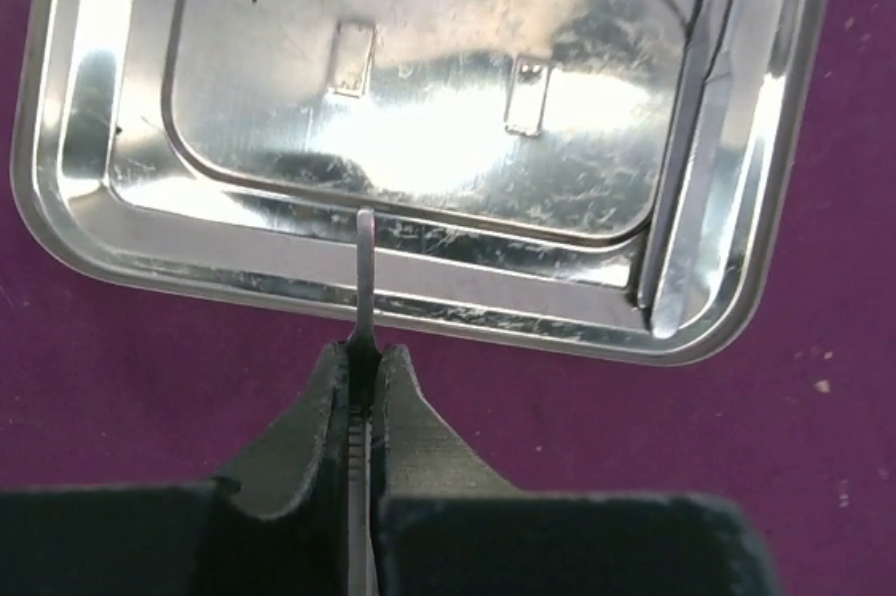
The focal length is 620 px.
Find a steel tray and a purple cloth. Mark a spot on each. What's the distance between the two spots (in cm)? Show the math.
Steel tray: pixel (544, 61), depth ≈ 20.8 cm
Purple cloth: pixel (37, 372), depth ≈ 19.6 cm
Offset in the image plane ≈ 19.3 cm
Depth offset = 20.8 - 19.6 = 1.2 cm
Distance = √(offset in the image plane² + depth offset²) = √(19.3² + 1.2²) = 19.3 cm
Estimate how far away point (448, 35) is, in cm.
20.3
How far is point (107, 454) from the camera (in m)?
0.20
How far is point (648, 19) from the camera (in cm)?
21.1
